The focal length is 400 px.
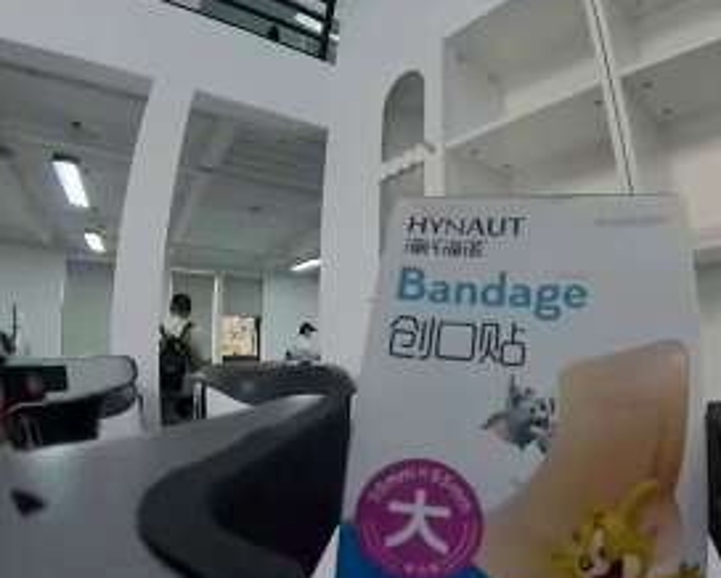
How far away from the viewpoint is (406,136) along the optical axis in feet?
3.13

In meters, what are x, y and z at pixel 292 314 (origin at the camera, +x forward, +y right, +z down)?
(7.570, -1.195, 0.449)

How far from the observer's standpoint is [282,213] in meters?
4.55

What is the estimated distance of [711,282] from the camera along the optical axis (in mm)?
566

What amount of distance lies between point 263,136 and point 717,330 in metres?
2.68

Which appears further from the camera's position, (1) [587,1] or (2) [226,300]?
(2) [226,300]

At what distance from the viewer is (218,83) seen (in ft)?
6.67

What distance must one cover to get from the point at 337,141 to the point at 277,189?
166.1 cm

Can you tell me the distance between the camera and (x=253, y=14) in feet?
7.61

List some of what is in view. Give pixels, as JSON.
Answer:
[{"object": "bandage box", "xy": [523, 465]}]

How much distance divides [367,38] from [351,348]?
160.5 cm

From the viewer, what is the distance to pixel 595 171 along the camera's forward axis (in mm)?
756

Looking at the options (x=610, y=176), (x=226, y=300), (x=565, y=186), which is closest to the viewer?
(x=610, y=176)

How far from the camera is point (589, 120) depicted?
0.65m

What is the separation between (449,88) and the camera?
86.7 centimetres

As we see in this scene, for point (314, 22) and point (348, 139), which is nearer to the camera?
point (348, 139)

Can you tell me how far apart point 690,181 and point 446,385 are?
0.81 meters

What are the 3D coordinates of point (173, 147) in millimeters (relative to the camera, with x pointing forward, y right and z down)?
(1942, -936, -634)
